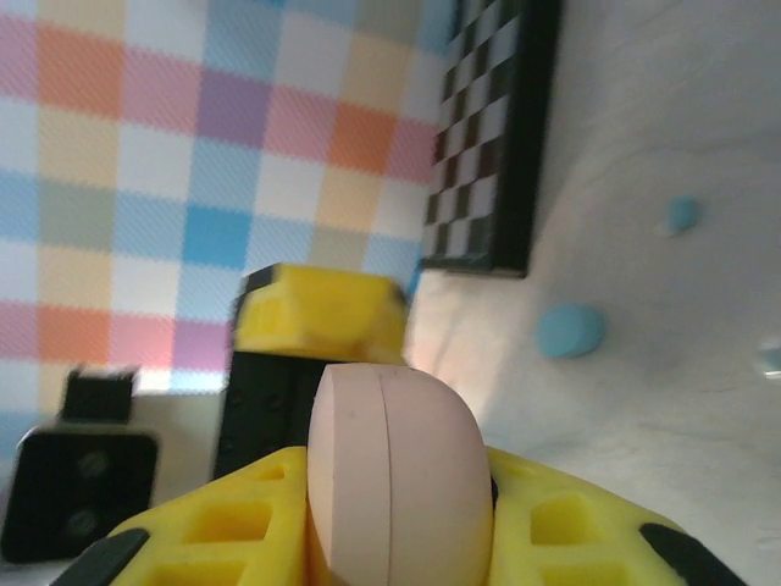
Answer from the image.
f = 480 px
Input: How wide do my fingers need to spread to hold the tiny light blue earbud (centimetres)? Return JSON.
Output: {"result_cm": 1.9}
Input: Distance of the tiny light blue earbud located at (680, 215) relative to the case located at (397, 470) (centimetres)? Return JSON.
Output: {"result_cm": 32.0}
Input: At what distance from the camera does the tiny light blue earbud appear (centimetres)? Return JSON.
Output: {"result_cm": 31.0}
